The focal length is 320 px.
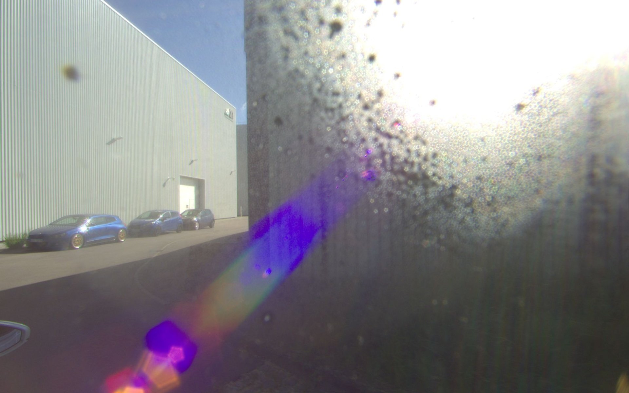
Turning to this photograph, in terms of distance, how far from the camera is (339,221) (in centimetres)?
515

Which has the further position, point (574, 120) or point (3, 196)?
point (3, 196)

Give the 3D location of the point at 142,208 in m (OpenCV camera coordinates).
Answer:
(-13.07, 0.44, 24.45)

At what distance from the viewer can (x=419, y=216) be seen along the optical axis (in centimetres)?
503

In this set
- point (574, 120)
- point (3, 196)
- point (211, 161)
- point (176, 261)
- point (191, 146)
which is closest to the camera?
point (574, 120)

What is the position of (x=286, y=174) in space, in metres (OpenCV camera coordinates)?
(-0.47, -0.45, 5.29)

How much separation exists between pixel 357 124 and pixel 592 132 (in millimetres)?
3429

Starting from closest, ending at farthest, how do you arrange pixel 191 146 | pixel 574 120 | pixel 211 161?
pixel 574 120 < pixel 191 146 < pixel 211 161

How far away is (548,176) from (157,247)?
13.8 m

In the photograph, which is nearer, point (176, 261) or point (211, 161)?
point (176, 261)

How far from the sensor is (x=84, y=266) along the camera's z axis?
352 inches

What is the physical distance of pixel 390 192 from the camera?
508 cm

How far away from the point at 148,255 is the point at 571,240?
1166cm

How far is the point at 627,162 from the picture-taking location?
4678 millimetres

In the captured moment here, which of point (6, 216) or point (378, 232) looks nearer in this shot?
point (378, 232)

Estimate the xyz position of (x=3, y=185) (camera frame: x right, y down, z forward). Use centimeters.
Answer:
(-1435, -74, 1480)

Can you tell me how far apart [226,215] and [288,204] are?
36.7 meters

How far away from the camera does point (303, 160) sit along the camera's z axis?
5247 mm

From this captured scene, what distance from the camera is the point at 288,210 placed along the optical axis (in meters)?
5.28

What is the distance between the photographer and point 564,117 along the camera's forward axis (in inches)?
188

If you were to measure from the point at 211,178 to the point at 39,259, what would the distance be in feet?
87.4

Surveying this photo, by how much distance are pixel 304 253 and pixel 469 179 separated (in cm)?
281

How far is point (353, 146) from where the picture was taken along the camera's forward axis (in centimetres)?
515
